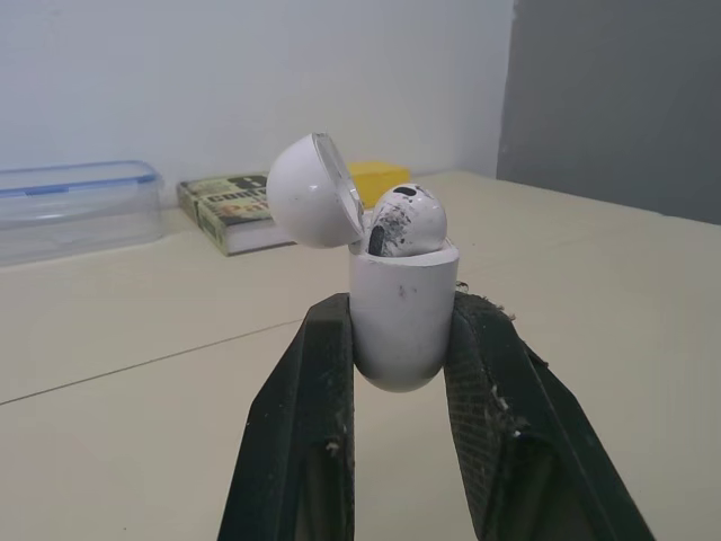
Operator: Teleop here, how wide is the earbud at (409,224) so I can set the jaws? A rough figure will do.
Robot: 13 millimeters.
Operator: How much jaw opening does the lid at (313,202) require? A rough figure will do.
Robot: 15 millimeters.
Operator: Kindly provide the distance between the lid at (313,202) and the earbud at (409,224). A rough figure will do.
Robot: 17 millimeters.
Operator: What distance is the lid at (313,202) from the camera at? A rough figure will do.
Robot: 72 millimeters.
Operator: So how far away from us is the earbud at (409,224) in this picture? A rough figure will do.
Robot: 76 millimeters.
